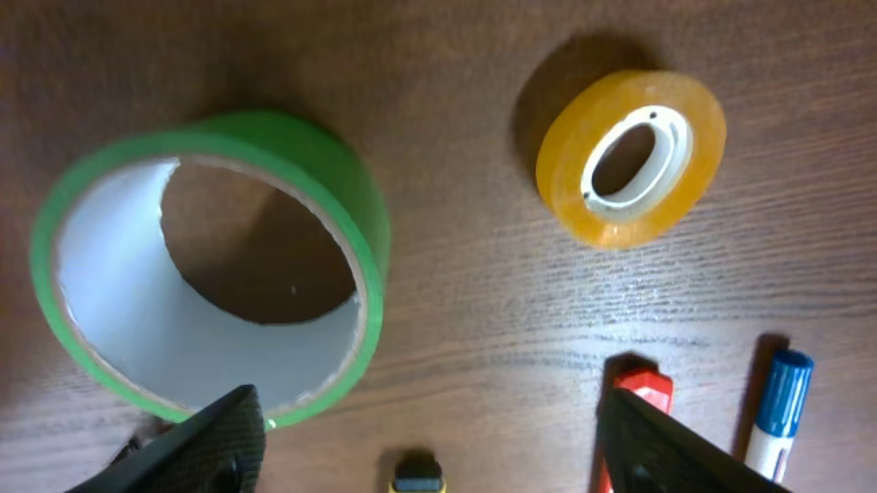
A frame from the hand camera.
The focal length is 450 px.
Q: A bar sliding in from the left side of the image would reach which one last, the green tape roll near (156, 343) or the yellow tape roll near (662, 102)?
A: the yellow tape roll
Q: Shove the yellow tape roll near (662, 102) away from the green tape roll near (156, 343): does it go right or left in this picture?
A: right
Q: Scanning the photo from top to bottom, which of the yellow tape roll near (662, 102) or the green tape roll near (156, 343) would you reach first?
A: the yellow tape roll
